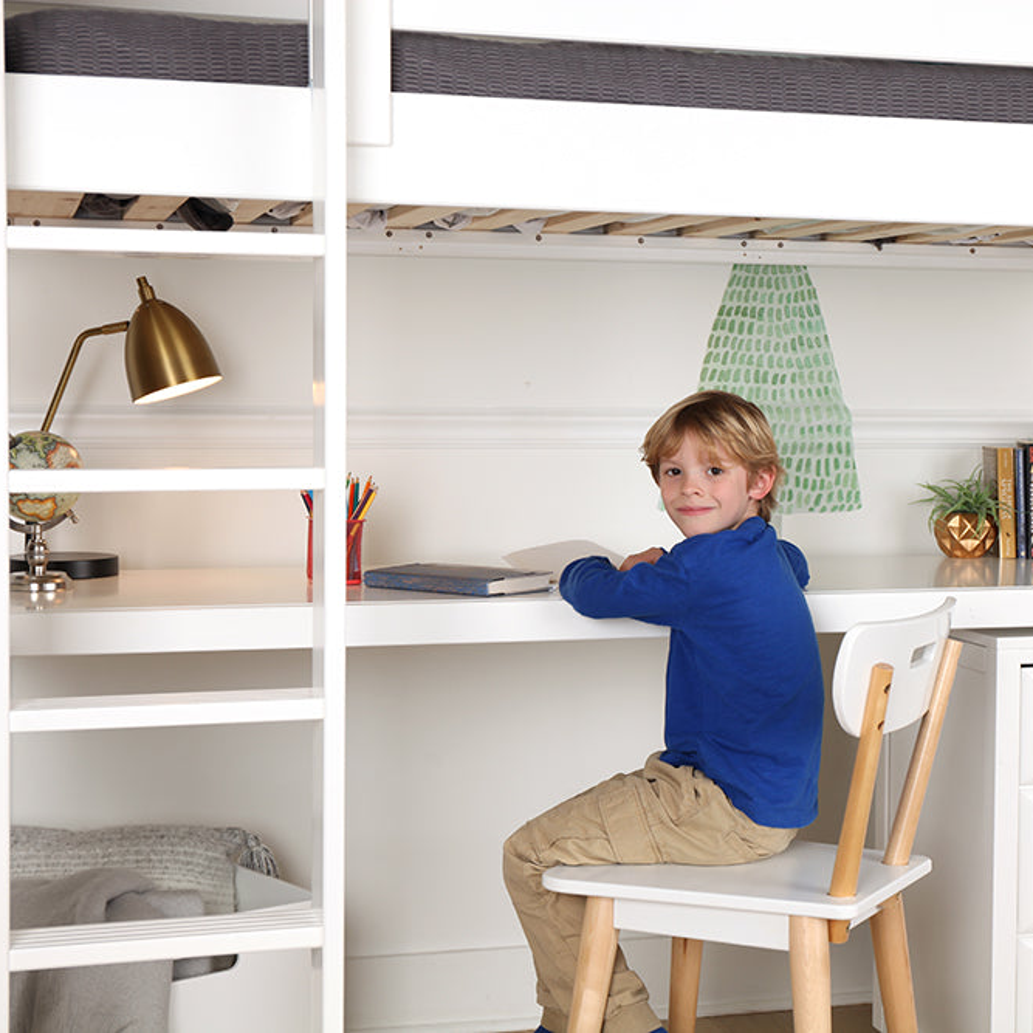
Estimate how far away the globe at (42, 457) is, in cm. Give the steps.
Edges: (45, 431), (45, 527)
Real size ≈ 14.0 cm
Apparent size = 527 - 431 = 96 px
Focal length ≈ 1540 px
Distance from the camera = focal length × real size / apparent size = 1540 × 14.0 / 96 = 224.6 cm
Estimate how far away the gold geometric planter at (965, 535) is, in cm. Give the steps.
Edges: (933, 534), (997, 534)
Real size ≈ 11.6 cm
Apparent size = 997 - 933 = 64 px
Distance from the camera = focal length × real size / apparent size = 1540 × 11.6 / 64 = 279.1 cm
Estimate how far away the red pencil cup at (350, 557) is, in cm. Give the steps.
Edges: (349, 520), (349, 585)
Real size ≈ 10.1 cm
Apparent size = 585 - 520 = 65 px
Distance from the camera = focal length × real size / apparent size = 1540 × 10.1 / 65 = 239.3 cm
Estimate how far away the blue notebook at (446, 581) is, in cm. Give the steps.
Edges: (363, 573), (552, 586)
Real size ≈ 27.7 cm
Apparent size = √((552 - 363)² + (586 - 573)²) = 189 px
Distance from the camera = focal length × real size / apparent size = 1540 × 27.7 / 189 = 225.7 cm
